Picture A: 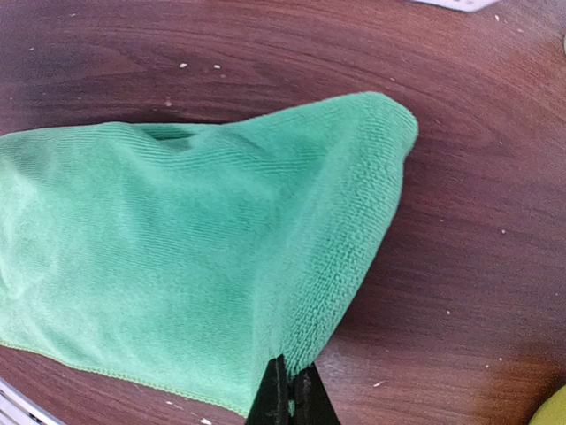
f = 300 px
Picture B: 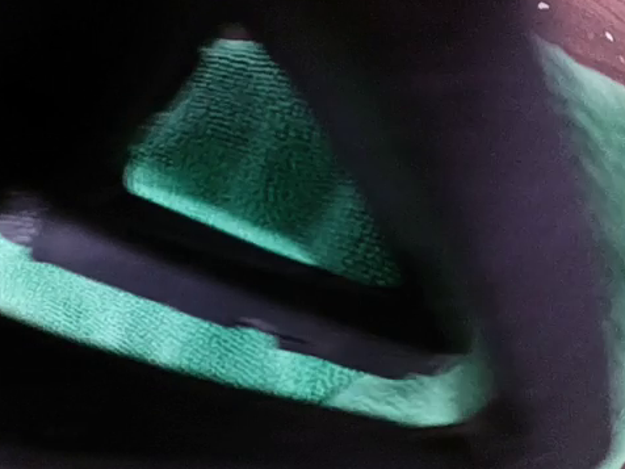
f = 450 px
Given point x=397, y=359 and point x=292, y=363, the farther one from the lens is point x=292, y=363.
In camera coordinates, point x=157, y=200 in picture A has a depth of 142mm.
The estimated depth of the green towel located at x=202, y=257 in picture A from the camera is 143mm.
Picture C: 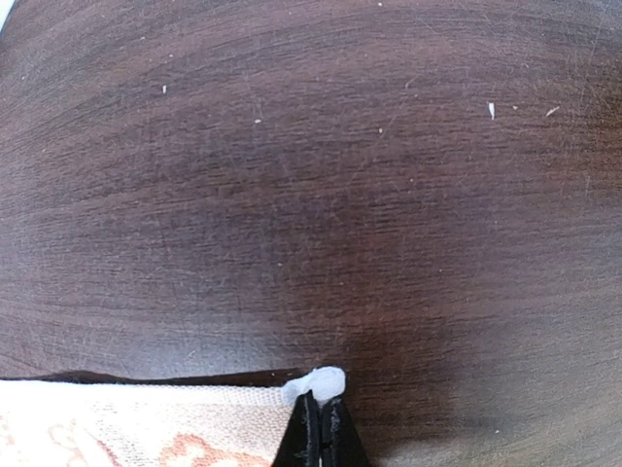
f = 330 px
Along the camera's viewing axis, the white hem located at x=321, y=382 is 92mm out.
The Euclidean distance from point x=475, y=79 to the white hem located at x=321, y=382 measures 104mm.
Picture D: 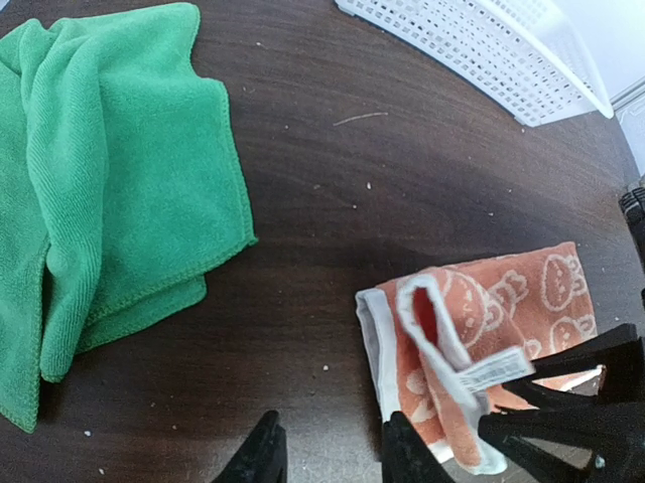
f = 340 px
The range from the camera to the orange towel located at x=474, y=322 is 185mm.
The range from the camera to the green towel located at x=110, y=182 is 165mm.
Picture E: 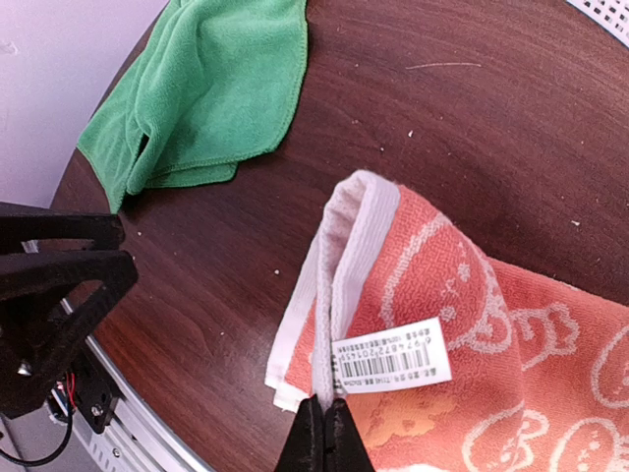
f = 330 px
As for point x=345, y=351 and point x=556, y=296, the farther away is point x=556, y=296.
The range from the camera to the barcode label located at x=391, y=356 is 74mm.
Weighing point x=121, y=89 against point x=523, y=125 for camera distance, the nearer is point x=523, y=125.
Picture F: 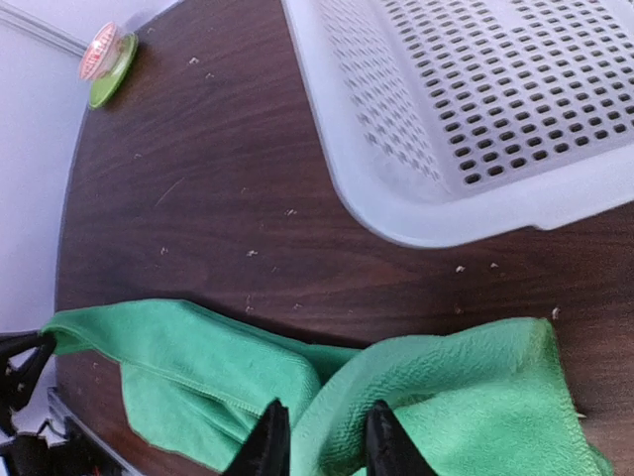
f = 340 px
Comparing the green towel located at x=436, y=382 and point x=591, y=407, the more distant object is point x=591, y=407.
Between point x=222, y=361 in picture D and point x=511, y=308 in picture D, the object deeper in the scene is point x=511, y=308 in picture D.
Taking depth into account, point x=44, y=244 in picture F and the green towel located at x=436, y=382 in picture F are 691mm apart.
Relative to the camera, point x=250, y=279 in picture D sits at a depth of 188mm.
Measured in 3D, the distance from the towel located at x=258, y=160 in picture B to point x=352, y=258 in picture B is 32mm.
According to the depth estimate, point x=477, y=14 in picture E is 203mm from the camera.
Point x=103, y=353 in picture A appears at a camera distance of 140mm.
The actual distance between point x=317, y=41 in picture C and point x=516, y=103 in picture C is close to 66mm.
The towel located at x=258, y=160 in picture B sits 104mm from the camera.
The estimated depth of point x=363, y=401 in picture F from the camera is 83mm.
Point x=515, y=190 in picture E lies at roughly 179mm from the camera.
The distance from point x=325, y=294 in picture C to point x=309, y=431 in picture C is 38mm.
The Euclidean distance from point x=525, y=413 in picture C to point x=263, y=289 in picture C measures 100mm.
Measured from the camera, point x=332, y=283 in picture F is 233mm away.
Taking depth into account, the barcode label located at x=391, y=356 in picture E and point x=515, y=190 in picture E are 157mm apart.
